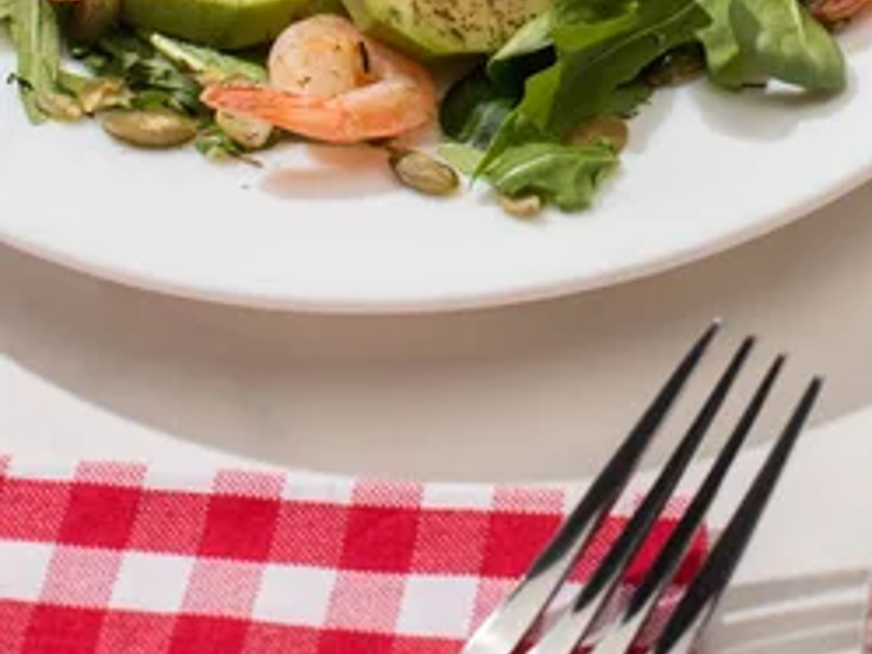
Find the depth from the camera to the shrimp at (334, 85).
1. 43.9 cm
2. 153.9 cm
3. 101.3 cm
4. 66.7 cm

4. 66.7 cm

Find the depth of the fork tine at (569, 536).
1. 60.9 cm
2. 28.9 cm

1. 60.9 cm

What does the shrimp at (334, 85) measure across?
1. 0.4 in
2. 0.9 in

2. 0.9 in

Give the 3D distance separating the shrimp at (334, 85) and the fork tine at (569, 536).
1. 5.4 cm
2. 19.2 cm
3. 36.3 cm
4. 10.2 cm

4. 10.2 cm

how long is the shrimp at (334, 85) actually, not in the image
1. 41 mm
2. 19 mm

1. 41 mm

